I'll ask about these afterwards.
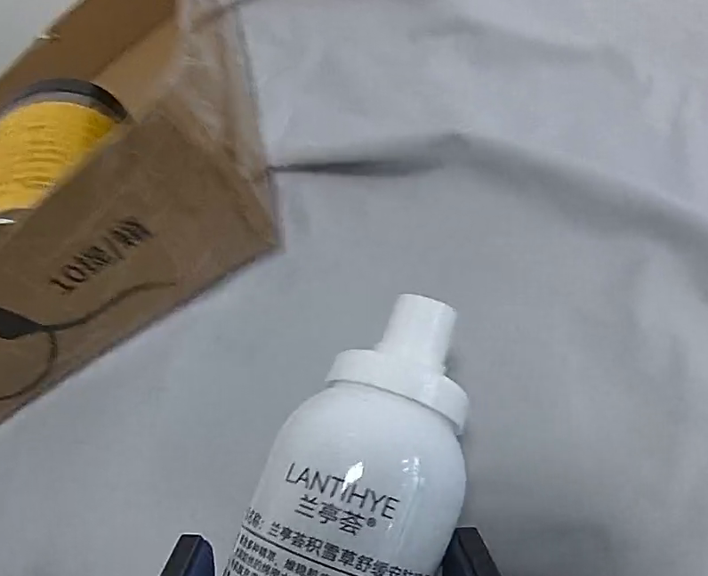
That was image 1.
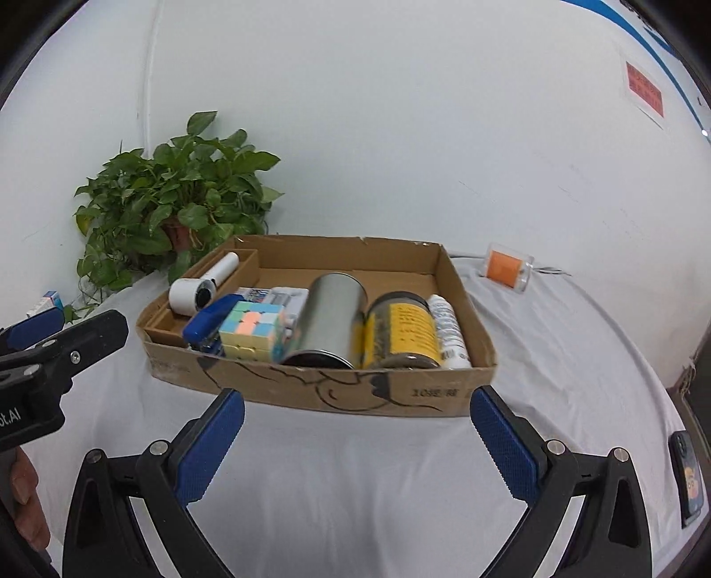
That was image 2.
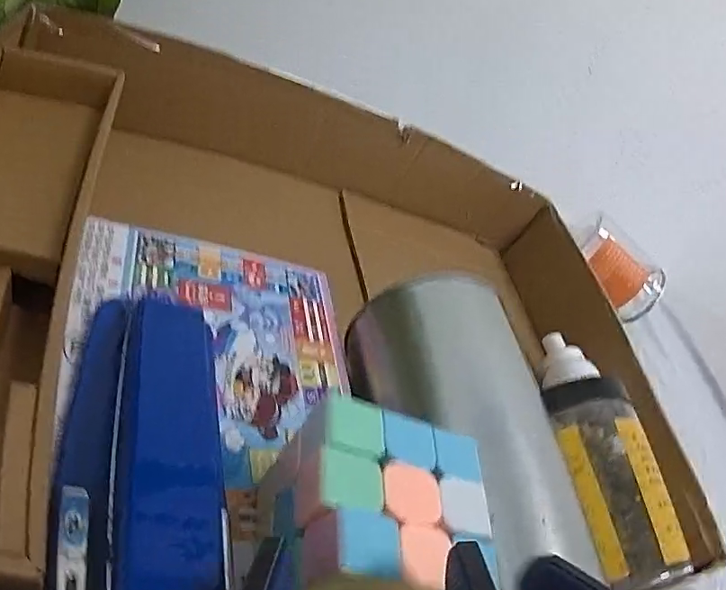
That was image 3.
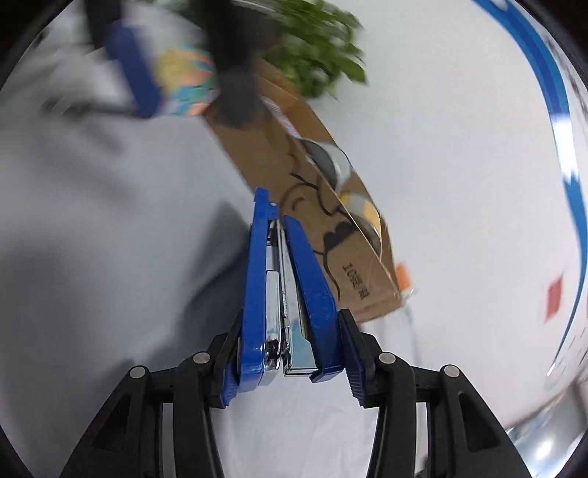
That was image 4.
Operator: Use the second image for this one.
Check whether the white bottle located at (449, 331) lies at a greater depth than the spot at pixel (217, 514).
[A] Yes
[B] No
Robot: [A]
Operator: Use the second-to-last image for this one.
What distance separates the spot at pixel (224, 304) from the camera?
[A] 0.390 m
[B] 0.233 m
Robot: [B]
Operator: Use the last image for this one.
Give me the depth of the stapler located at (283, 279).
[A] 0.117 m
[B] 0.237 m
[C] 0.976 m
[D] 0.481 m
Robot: [A]
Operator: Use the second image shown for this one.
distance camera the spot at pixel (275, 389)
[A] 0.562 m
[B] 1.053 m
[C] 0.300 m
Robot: [C]
